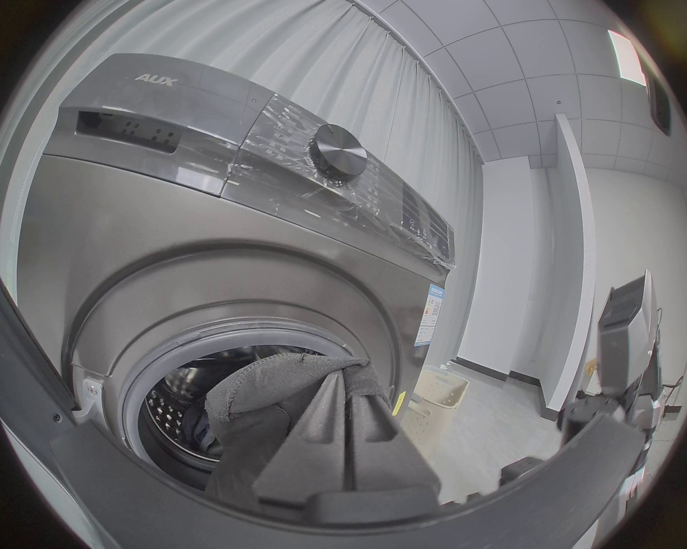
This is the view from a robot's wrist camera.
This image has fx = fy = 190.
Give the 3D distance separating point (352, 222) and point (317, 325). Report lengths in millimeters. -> About 115 mm apart.
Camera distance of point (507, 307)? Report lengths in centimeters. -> The camera is 171 cm from point (507, 307).
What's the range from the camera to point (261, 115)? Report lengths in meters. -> Point (261, 115) sits about 0.12 m away.
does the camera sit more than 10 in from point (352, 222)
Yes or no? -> No
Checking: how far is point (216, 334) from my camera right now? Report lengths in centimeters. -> Estimated at 13 cm.
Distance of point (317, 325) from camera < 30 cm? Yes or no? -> Yes
